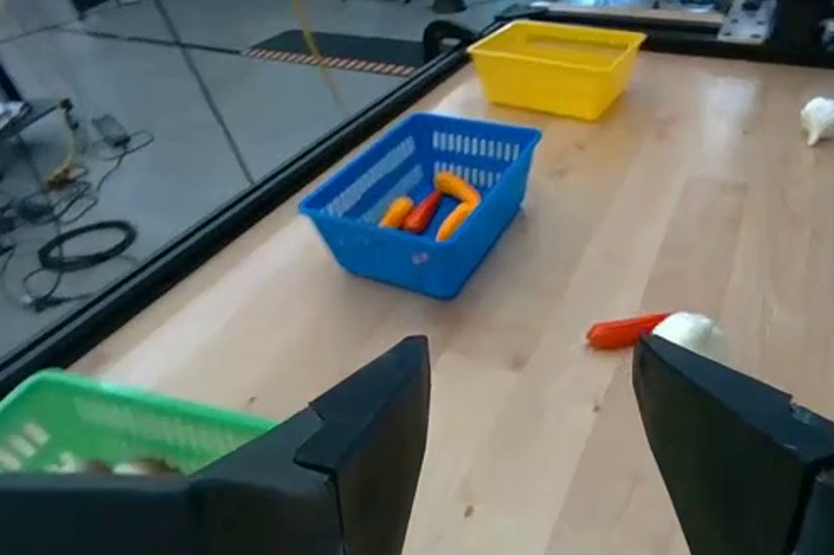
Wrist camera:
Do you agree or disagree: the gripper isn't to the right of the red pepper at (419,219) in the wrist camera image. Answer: Disagree
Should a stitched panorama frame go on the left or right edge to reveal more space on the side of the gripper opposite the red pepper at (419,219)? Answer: Right
